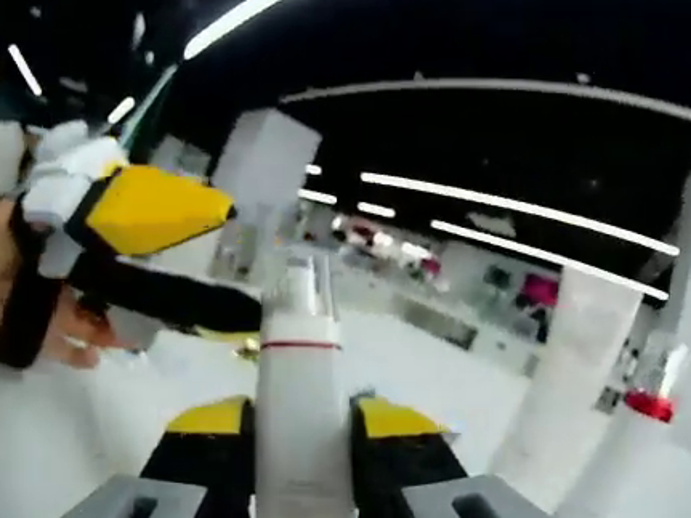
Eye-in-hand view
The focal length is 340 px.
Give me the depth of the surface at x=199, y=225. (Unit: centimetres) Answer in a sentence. The z-distance from the camera to the surface at x=199, y=225 is 9.5 centimetres.
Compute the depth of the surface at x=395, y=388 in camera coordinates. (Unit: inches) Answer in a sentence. From the lens, the surface at x=395, y=388 is about 17.3 inches away.
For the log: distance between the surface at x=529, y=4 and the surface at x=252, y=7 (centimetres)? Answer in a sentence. The distance from the surface at x=529, y=4 to the surface at x=252, y=7 is 215.7 centimetres.
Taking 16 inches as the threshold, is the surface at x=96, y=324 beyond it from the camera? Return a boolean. false
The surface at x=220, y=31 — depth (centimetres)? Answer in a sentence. The surface at x=220, y=31 lies at roughly 262.7 centimetres from the camera.
